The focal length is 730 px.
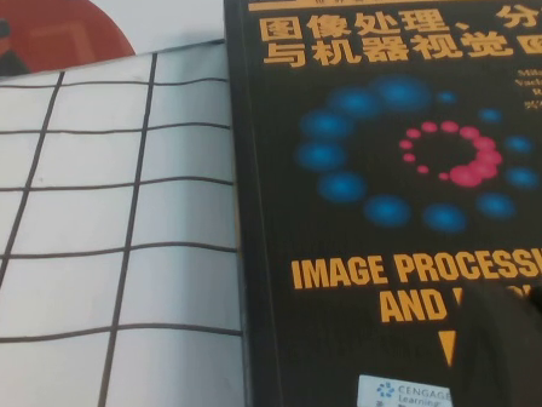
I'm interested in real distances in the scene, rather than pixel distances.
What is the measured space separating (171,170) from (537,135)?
0.156m

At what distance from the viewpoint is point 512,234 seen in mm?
258

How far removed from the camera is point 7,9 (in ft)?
1.451

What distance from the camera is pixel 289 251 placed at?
0.254m

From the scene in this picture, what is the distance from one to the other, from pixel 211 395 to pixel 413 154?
0.120 meters

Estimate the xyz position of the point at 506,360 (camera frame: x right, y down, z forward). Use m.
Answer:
(0.028, 0.019, 0.090)

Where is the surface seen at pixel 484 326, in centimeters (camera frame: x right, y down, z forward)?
(2.8, 1.6, 9.9)

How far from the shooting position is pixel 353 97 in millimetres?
319

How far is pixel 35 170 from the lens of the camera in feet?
1.105

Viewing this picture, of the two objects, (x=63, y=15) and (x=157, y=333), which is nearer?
(x=157, y=333)

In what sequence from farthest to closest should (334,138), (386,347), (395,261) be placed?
(334,138)
(395,261)
(386,347)

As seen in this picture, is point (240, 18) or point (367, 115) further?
point (240, 18)

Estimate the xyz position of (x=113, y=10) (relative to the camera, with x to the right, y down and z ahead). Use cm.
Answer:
(-9.6, -11.7, 44.2)

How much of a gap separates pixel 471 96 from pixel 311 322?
0.140m

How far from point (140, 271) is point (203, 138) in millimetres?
86

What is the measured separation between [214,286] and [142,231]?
0.044 metres

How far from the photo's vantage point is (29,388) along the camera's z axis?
254 millimetres

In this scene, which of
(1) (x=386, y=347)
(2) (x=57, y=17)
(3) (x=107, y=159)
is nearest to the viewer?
(1) (x=386, y=347)

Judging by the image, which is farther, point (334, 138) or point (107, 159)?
point (107, 159)

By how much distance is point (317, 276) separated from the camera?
0.804 feet

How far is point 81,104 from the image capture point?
1.225 feet

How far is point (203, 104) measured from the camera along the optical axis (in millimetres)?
372

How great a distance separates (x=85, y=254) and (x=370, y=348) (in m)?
0.131
